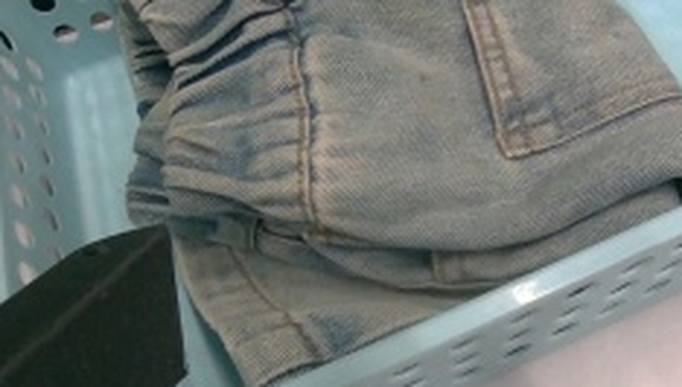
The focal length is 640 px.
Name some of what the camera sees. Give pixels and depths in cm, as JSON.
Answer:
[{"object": "elastic waistband", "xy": [237, 109], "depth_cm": 18.9}]

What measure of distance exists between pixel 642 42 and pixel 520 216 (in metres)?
0.079

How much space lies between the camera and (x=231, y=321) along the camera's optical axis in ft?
0.555

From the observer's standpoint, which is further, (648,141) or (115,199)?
(115,199)

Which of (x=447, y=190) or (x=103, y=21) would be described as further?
(x=103, y=21)

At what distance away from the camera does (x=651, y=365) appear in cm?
18.1

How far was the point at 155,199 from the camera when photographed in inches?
8.33

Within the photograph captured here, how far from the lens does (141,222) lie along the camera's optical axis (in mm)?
216

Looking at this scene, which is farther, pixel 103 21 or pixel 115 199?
pixel 103 21

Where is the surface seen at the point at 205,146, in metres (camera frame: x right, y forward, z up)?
(-0.036, 0.182, 0.013)

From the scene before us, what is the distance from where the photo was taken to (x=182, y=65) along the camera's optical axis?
0.706 ft

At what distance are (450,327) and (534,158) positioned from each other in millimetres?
87

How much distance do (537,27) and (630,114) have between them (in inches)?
1.70

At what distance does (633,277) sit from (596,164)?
33 millimetres

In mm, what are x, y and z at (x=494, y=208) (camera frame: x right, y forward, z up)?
(44, 176, -4)

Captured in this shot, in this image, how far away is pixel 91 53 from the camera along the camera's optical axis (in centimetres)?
28.5

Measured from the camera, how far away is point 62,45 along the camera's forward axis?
0.915 ft

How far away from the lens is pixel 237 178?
0.172m
